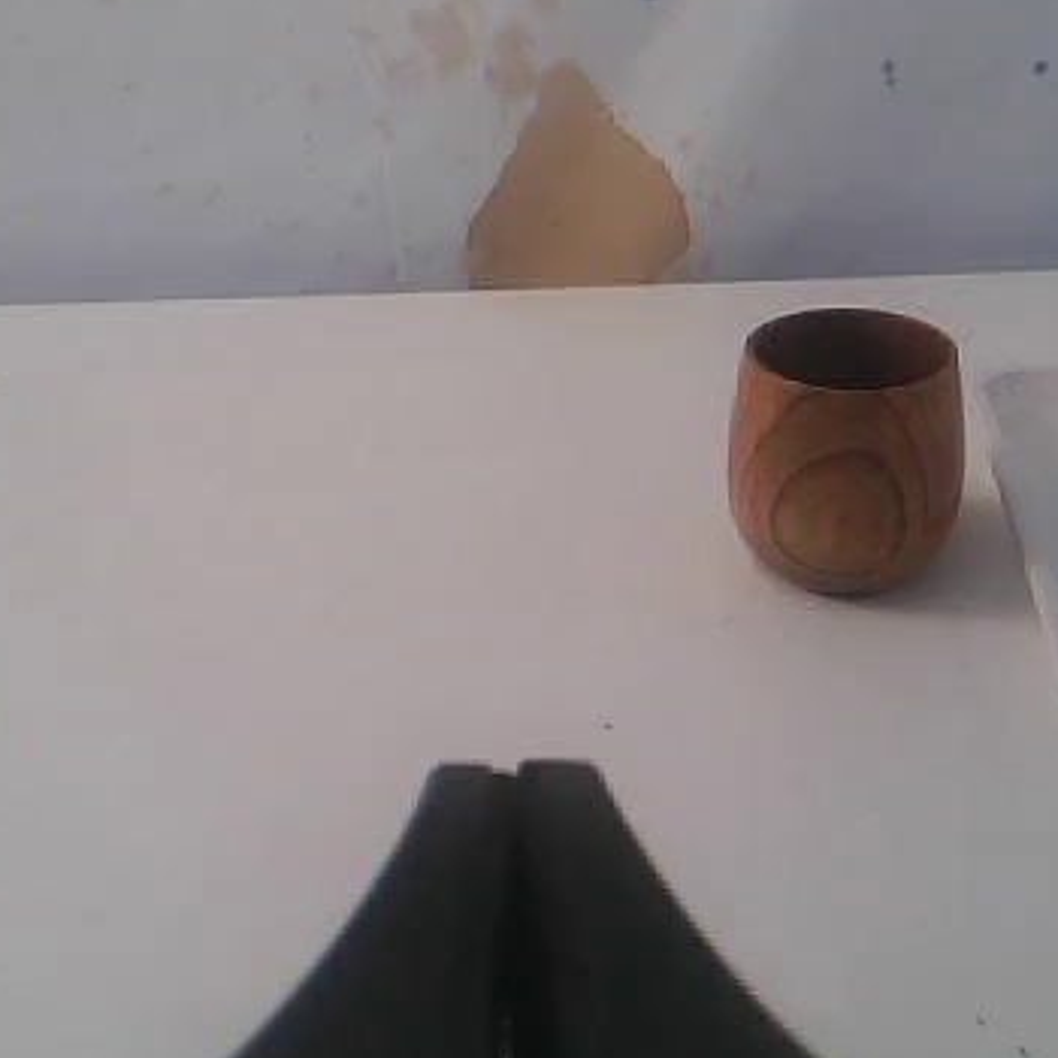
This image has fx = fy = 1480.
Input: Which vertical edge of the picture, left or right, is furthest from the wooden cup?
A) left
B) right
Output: A)
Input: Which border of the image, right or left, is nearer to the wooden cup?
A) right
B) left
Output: A)
